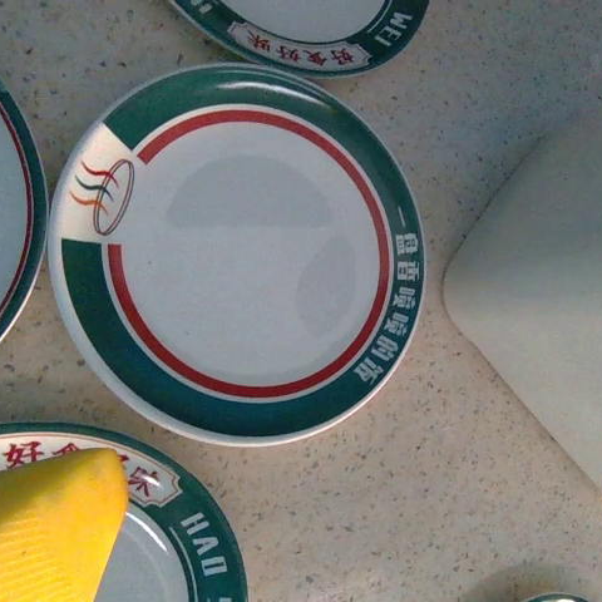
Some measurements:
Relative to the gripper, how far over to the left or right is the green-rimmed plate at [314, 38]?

That's 29mm to the left.

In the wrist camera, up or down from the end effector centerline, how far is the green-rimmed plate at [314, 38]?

A correction of 80mm up.

